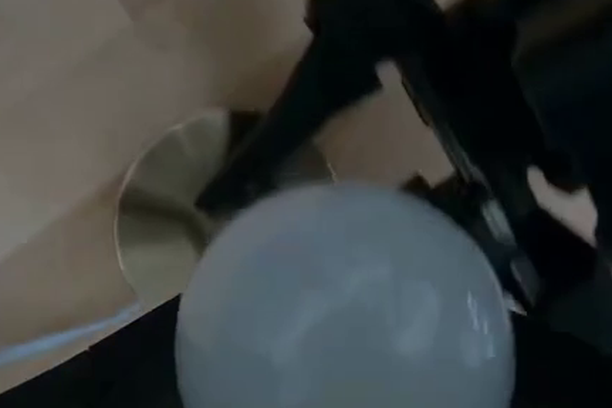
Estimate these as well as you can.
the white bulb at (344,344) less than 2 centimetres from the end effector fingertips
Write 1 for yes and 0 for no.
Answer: 0
